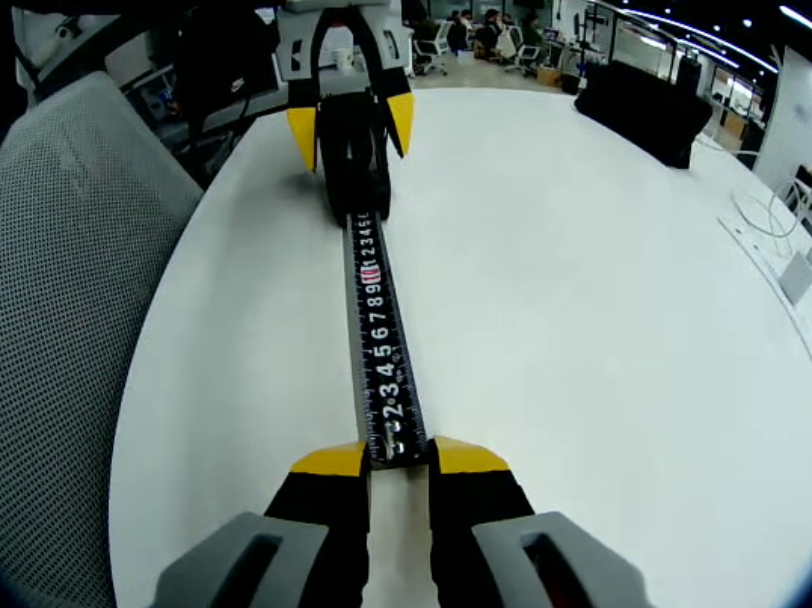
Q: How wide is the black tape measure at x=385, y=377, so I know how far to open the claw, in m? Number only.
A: 0.022
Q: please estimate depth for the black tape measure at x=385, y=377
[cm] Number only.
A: 13.9
